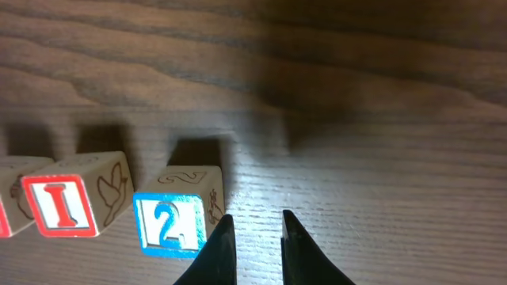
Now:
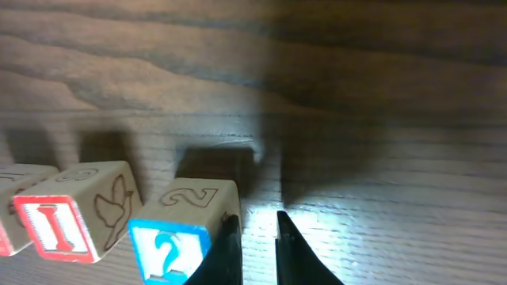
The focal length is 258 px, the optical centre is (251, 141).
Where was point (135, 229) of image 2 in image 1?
[138, 200]
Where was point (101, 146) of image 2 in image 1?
[100, 138]
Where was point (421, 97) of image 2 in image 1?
[361, 100]
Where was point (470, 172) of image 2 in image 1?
[396, 156]
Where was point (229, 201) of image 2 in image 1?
[215, 181]
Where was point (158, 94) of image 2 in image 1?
[157, 94]
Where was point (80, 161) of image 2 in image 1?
[77, 152]
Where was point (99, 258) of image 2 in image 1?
[99, 233]
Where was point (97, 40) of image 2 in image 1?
[106, 47]
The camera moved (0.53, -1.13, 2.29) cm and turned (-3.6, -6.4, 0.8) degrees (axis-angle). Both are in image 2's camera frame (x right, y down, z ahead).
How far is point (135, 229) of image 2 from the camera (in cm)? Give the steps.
In image 1: (138, 200)
Lens distortion: small
Without the rotation = (138, 200) rotated by (3.6, 6.4, -0.8) degrees = (173, 182)
Disparity in y = 182 - 229 = -47 px
Pixels from centre = 182 - 141 = 41 px
Depth = (focal length * move down - pixels from centre * move ahead) / disparity = (258 * (-1.13) - 41 * 2.29) / (-47) = (-291.54 - 93.89) / (-47) = -385.43 / (-47) = 8.2 cm
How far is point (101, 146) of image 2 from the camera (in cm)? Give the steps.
In image 1: (100, 138)
Lens distortion: small
Without the rotation = (100, 138) rotated by (3.6, 6.4, -0.8) degrees = (136, 124)
Disparity in x = 136 - 101 = 35 px
Pixels from centre = 136 - 251 = -115 px
Depth = (focal length * move right - pixels from centre * move ahead) / disparity = (258 * 0.53 - (-115) * 2.29) / 35 = (136.74 - (-263.35)) / 35 = 400.09 / 35 = 11.4 cm
